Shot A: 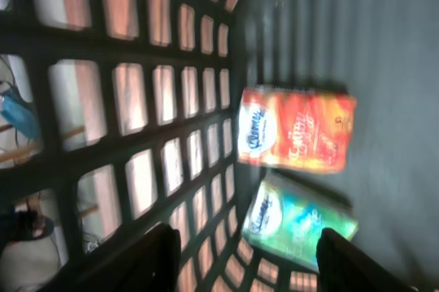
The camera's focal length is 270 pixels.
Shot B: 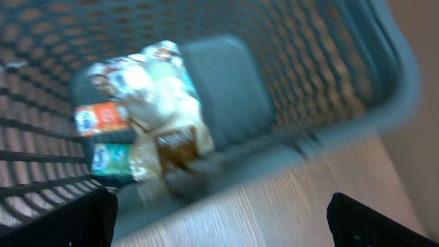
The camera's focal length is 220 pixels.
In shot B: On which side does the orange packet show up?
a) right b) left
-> b) left
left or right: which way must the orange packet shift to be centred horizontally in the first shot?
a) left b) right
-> a) left
